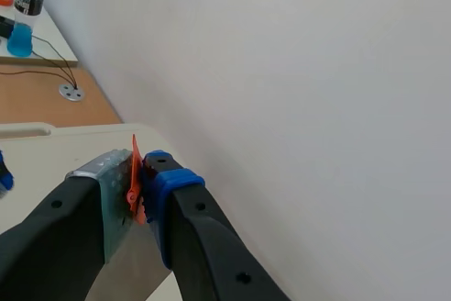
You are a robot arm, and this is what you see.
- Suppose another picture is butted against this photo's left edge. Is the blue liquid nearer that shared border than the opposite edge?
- Yes
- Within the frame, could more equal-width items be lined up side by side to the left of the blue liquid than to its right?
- No
